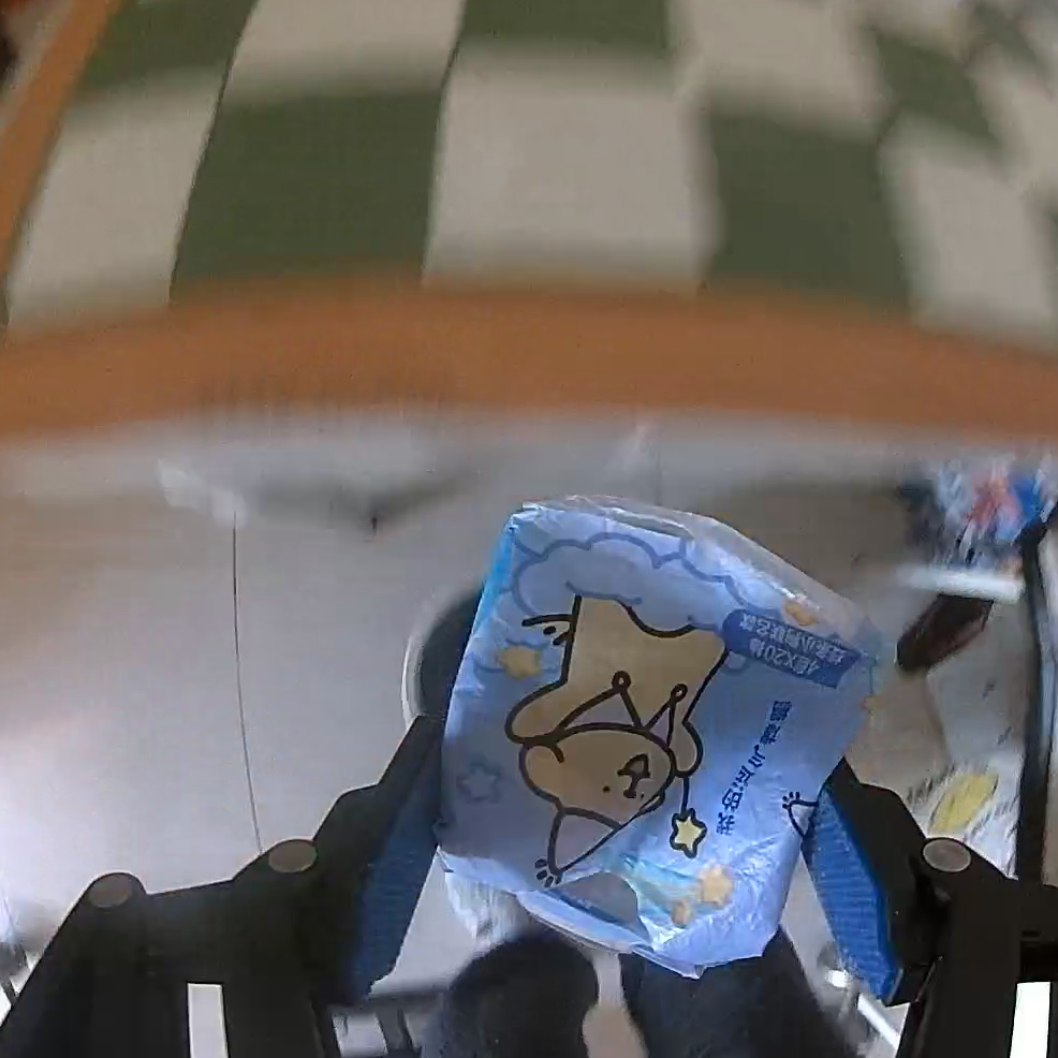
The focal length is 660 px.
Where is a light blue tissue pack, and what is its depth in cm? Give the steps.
Position in the image: (644, 738)
Edges: (460, 667), (822, 790)
Size in the image = sqrt((822 - 460)^2 + (790 - 667)^2) = 382 px
Physical size: about 6.2 cm
Distance = focal length * physical size / size in the image = 660 * 6.2 / 382 = 10.7 cm
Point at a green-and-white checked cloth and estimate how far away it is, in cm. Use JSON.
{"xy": [504, 94], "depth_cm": 17.8}
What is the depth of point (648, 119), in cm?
18.8
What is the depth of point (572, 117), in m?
0.182
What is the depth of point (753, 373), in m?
0.188
